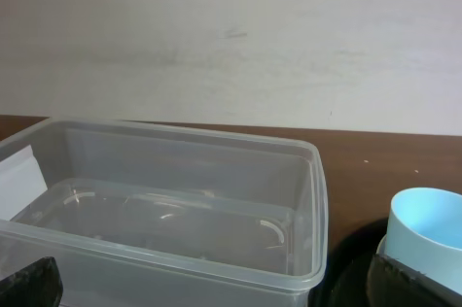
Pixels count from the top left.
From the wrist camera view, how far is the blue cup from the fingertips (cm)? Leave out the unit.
27.2
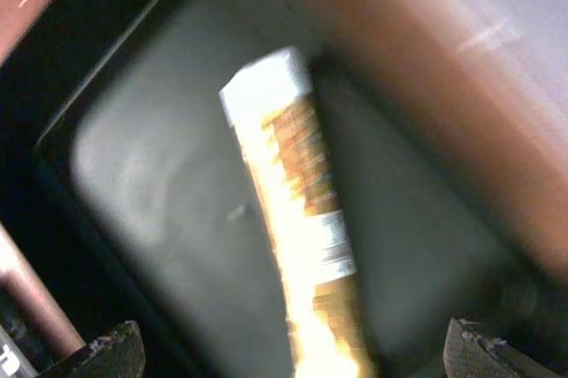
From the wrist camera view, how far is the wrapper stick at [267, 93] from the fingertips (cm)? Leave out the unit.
13.3
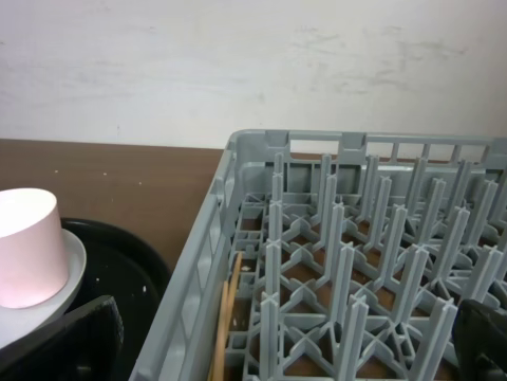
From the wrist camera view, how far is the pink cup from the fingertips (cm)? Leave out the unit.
26.1
